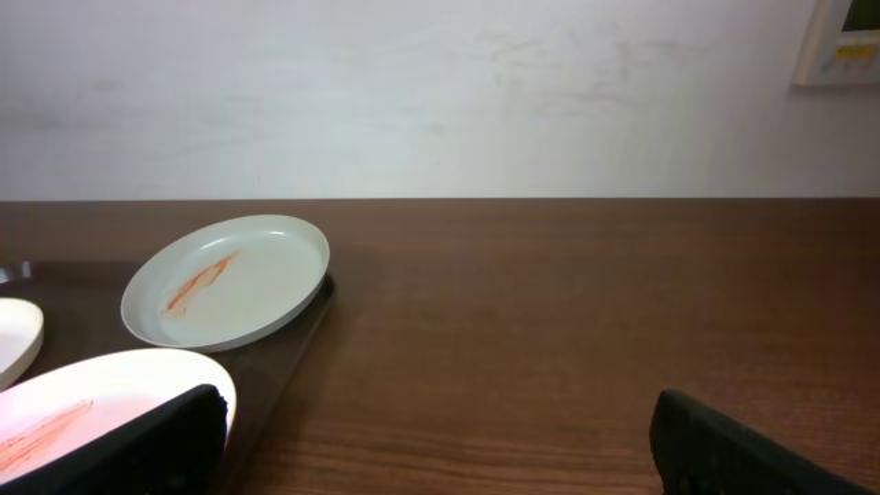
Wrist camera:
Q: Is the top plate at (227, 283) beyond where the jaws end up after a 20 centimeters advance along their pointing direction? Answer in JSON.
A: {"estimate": true}
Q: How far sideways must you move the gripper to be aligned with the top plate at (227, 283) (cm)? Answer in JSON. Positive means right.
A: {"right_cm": -20.7}
